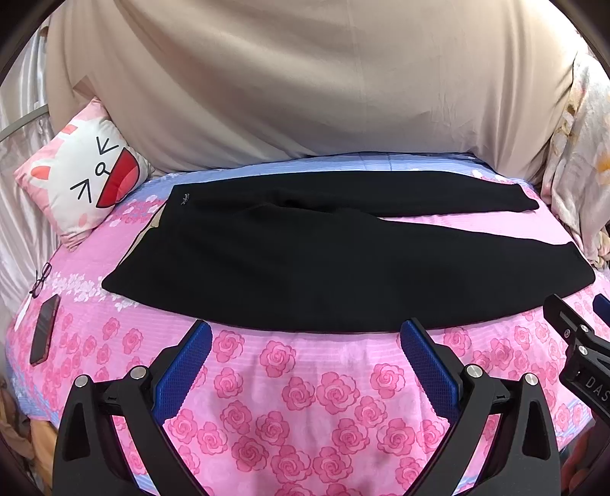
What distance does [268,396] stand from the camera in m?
0.185

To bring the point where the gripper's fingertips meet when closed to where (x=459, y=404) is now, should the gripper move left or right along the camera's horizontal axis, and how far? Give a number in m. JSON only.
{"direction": "right", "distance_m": 0.052}

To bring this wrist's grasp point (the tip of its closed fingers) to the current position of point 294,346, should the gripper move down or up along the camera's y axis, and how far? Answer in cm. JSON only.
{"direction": "down", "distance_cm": 5.4}

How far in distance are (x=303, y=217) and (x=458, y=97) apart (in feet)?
1.461

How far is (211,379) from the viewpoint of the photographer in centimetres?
19.7

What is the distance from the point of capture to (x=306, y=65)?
1.078 feet

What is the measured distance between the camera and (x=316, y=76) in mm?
346

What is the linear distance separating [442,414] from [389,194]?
38.3cm

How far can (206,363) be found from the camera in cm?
21.0

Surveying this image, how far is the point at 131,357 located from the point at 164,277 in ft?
0.408

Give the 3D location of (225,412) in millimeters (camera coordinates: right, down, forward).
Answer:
(-73, 141, 172)

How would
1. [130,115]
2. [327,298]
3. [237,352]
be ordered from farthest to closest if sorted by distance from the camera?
1. [130,115]
2. [327,298]
3. [237,352]

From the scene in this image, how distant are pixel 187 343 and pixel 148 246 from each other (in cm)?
34.0

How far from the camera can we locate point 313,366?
20.5 cm

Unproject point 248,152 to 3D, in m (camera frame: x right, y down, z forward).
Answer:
(-0.144, -0.258, 0.535)

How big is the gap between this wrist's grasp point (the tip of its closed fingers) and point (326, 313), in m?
0.112

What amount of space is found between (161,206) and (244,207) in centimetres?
25.1

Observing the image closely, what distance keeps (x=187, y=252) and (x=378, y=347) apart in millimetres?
288

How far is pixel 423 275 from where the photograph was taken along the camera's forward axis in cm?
26.1

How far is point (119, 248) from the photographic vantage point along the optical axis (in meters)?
0.375

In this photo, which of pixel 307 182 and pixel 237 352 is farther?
pixel 307 182

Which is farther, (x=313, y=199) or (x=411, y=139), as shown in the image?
(x=411, y=139)

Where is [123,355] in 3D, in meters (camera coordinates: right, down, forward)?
(-0.227, 0.122, 0.209)

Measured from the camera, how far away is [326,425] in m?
0.161

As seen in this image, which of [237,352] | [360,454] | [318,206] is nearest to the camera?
[360,454]

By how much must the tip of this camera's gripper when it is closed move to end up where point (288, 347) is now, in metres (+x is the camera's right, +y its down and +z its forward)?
(-0.017, 0.055, 0.091)
